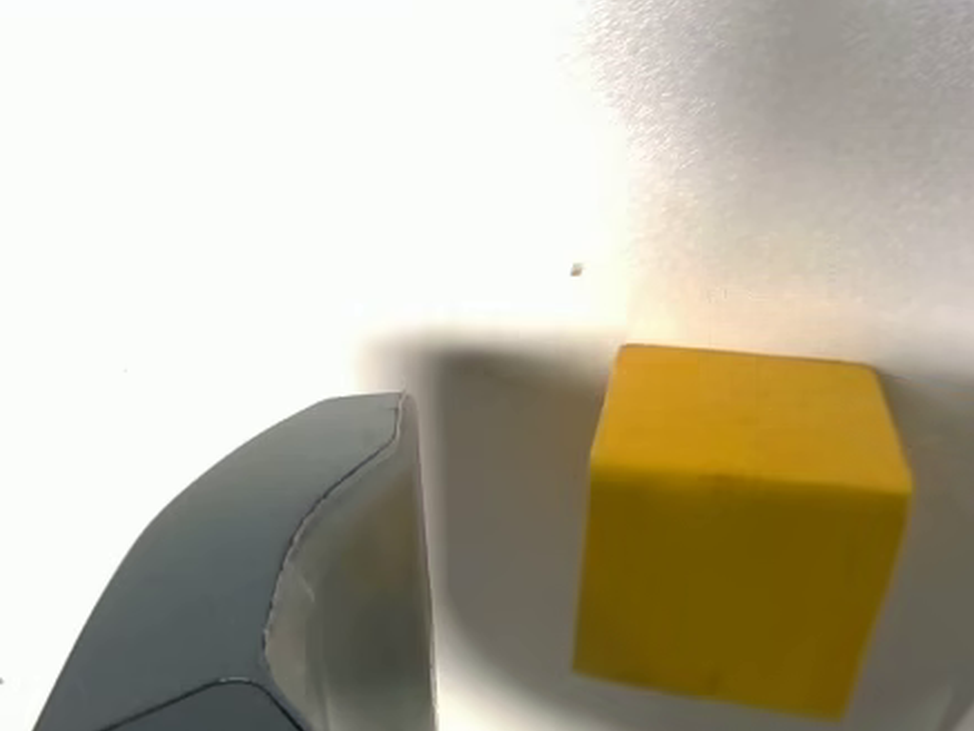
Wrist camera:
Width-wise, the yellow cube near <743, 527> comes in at 39 millimetres.
